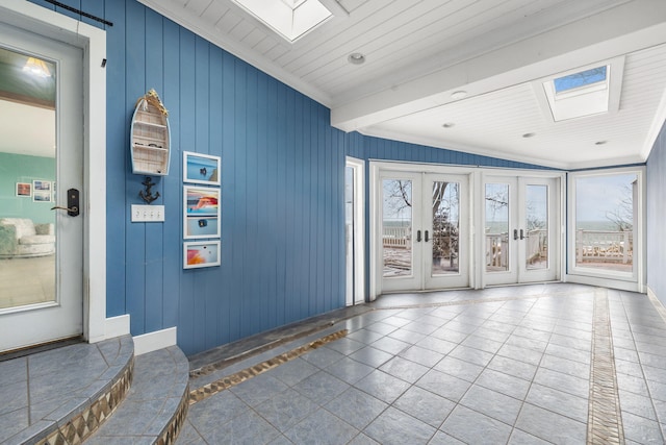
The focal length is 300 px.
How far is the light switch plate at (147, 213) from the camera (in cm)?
221.1
